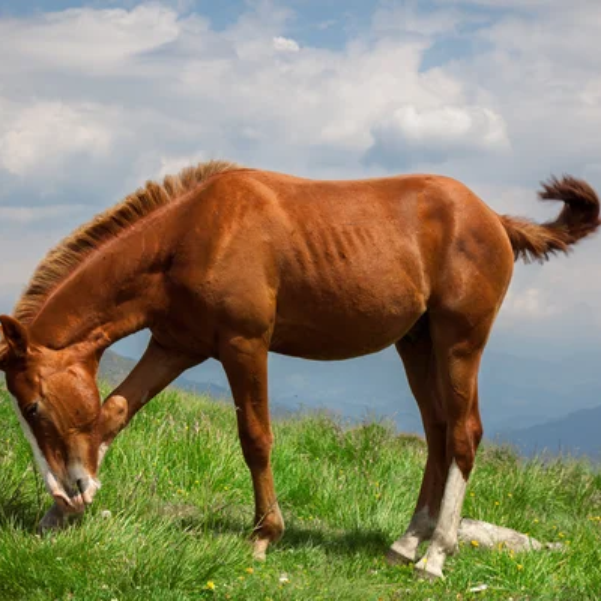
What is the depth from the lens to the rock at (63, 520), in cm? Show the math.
Edges: (41, 518), (81, 517)
True span parallel to the image plane ≈ 26.3 cm
Span in pixels = √((81 - 41)² + (518 - 517)²) = 40 px
Focal length ≈ 930 px
Depth = focal length · true span / span in pixels = 930 · 26.3 / 40 = 611.5 cm
